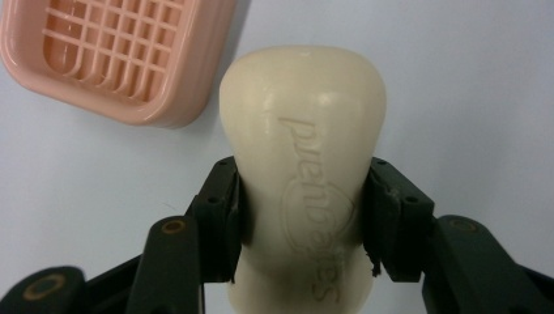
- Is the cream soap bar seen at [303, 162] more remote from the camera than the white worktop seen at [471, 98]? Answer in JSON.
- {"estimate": false}
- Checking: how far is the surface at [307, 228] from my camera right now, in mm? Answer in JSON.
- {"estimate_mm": 79}
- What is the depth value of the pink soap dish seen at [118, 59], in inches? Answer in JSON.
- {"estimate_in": 5.3}
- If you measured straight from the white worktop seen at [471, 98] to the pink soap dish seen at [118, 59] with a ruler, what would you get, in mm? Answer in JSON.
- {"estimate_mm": 171}
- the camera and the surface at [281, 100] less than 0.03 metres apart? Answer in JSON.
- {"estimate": false}
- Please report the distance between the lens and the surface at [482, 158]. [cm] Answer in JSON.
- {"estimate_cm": 13.8}
